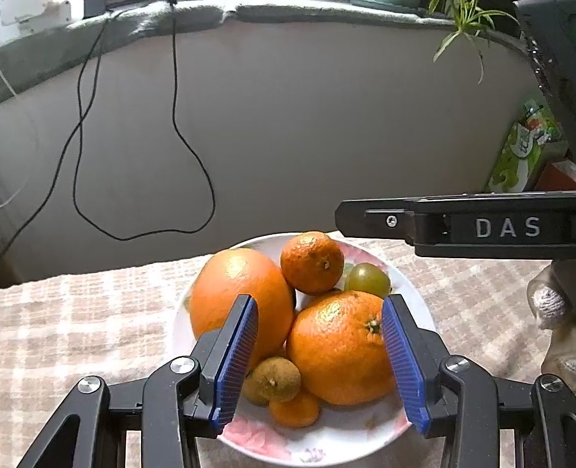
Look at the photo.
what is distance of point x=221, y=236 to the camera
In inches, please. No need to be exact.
About 25 in.

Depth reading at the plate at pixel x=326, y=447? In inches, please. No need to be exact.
About 6 in.

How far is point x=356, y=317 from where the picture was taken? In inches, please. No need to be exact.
About 7 in.

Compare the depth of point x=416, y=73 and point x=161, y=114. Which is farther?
Point x=416, y=73.

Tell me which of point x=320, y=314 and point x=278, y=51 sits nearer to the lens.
Point x=320, y=314.

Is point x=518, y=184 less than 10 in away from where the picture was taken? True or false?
False.

